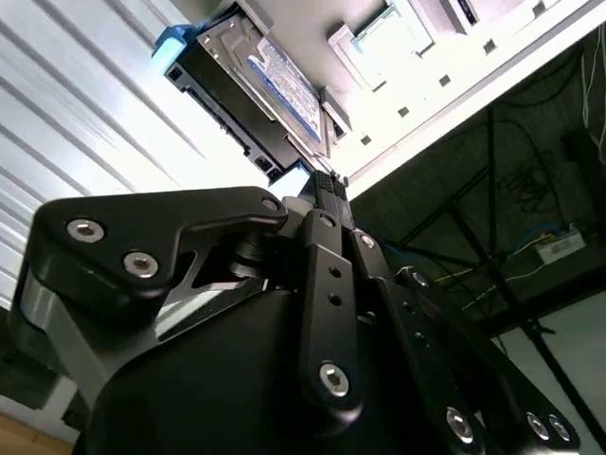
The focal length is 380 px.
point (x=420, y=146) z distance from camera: 34.0cm
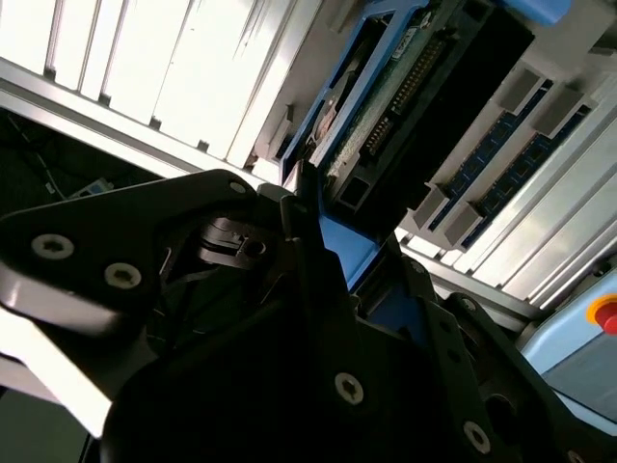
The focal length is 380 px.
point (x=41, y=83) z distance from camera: 28.1cm
